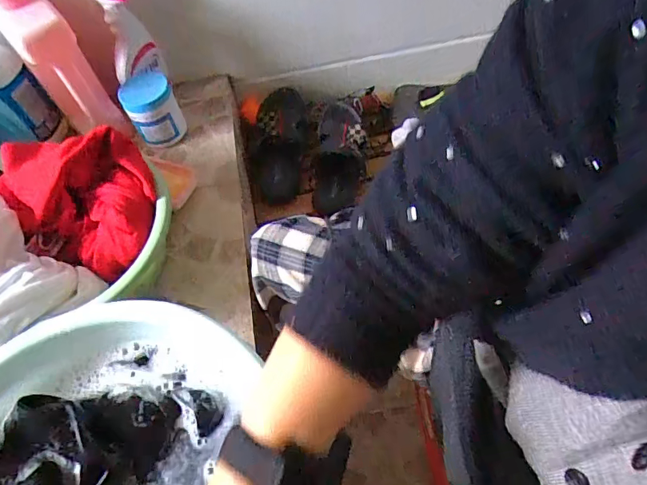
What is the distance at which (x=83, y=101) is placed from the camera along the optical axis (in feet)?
2.490

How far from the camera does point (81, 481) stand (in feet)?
1.411

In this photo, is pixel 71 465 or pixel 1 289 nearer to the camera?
pixel 71 465

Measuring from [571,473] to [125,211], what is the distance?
563mm

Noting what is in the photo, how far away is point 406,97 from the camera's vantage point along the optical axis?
102.5 cm

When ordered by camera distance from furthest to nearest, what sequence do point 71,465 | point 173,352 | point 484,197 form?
point 173,352, point 71,465, point 484,197

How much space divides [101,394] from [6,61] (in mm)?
582

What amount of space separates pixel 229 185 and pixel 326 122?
0.909ft

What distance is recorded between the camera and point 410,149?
0.236 m

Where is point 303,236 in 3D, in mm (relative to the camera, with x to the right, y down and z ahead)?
(-25, -7, 559)

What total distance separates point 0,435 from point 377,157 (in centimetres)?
76.7

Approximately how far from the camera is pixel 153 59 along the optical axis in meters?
0.842

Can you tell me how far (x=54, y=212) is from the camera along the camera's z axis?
630 millimetres

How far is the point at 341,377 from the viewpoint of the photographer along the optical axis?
264 millimetres

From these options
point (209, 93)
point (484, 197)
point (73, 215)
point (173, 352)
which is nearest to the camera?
point (484, 197)

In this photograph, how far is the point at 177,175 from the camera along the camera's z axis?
767mm

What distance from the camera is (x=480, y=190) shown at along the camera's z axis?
0.672 feet

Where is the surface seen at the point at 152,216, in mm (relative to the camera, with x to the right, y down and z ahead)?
(-243, -37, 629)

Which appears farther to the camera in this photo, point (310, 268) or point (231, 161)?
point (231, 161)

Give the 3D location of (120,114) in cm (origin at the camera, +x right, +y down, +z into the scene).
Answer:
(-36.3, -22.9, 79.1)

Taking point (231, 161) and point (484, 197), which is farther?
point (231, 161)

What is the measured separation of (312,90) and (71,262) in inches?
26.08
